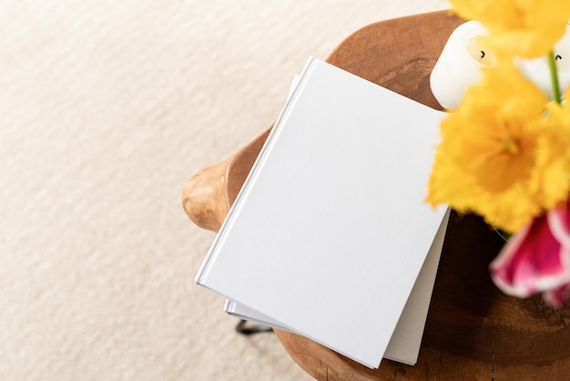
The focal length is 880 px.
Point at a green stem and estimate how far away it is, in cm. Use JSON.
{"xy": [554, 77], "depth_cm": 67.6}
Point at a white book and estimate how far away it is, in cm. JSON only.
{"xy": [332, 215], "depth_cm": 88.2}
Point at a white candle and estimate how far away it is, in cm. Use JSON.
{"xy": [460, 64], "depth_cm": 88.2}
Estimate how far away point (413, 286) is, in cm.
88.7
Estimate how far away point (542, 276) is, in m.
0.609
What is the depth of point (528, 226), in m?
0.628
